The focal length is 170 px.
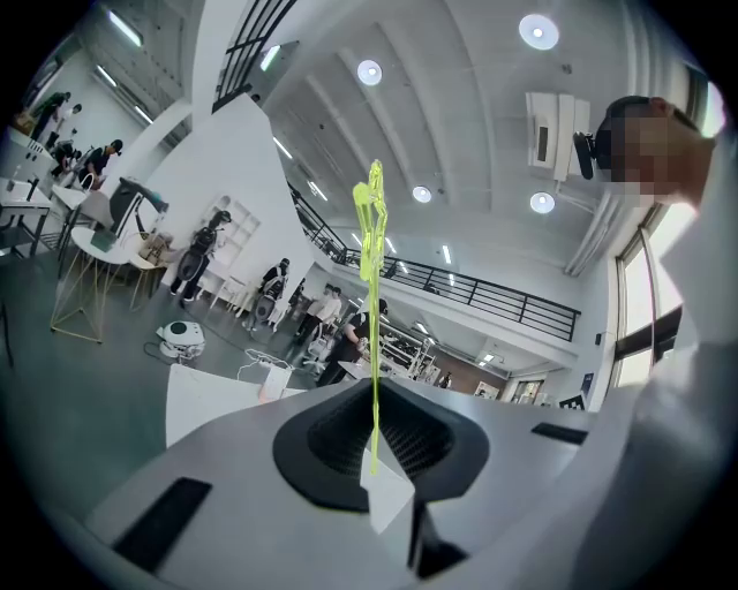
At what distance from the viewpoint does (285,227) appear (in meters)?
3.549

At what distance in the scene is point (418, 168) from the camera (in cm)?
485.6

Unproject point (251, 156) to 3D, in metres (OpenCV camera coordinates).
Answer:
(-2.319, -2.691, 2.453)

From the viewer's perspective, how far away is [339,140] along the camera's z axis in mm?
4818

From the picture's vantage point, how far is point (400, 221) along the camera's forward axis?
21.405 feet

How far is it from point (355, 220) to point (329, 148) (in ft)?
10.680

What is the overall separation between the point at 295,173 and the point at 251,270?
599.9cm

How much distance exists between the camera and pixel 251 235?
3.025 m

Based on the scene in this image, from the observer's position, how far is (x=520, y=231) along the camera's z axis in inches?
164.87

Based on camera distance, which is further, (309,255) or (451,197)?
(451,197)

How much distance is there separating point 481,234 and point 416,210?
2551 mm

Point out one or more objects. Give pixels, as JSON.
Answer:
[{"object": "star stick", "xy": [373, 287]}]

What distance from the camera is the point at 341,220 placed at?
8.169 m

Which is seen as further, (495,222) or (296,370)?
(495,222)

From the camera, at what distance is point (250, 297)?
10.432 ft

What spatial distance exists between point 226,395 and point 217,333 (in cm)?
226.7

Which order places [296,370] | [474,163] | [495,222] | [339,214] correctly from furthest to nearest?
[339,214] > [495,222] > [474,163] > [296,370]

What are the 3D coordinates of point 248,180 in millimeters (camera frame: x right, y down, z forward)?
(-2374, -2208, 2598)
